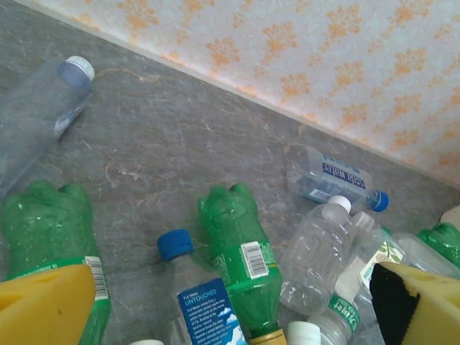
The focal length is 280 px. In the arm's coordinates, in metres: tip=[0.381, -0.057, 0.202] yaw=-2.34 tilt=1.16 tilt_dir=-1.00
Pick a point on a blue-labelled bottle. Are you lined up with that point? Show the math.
Blue-labelled bottle: at (200, 305)
Spot straight below the gripper: (125, 342)
Gap right in the image ≈ 0.042 m
Gap up in the image ≈ 0.023 m
Image right, in the arm's axes = (cos(yaw), sin(yaw)) = (cos(-2.34), sin(-2.34)) = (-0.696, -0.718)
Image up, in the arm's axes = (-sin(yaw), cos(yaw)) = (0.718, -0.696)
Move = gap right · image right + gap up · image up = 0.042 · (-0.696, -0.718) + 0.023 · (0.718, -0.696) = (-0.013, -0.046) m
Target = tip + move = (0.381, -0.057) + (-0.013, -0.046) = (0.368, -0.103) m
Distance to move = √((-0.013)² + (-0.046)²) = 0.048 m
Lined up (within 0.02 m)? 0.048 ≥ 0.02, so no
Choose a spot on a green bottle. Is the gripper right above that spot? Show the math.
Green bottle: at (244, 263)
Spot straight below the gripper: (125, 342)
Gap right in the image ≈ 0.079 m
Gap up in the image ≈ 0.060 m
Image right, in the arm's axes = (cos(yaw), sin(yaw)) = (cos(-2.34), sin(-2.34)) = (-0.696, -0.718)
Image up, in the arm's axes = (-sin(yaw), cos(yaw)) = (0.718, -0.696)
Move = gap right · image right + gap up · image up = 0.079 · (-0.696, -0.718) + 0.060 · (0.718, -0.696) = (-0.012, -0.098) m
Target = tip + move = (0.381, -0.057) + (-0.012, -0.098) = (0.369, -0.155) m
Distance to move = √((-0.012)² + (-0.098)²) = 0.099 m
Lined up (within 0.02 m)? 0.099 ≥ 0.02, so no
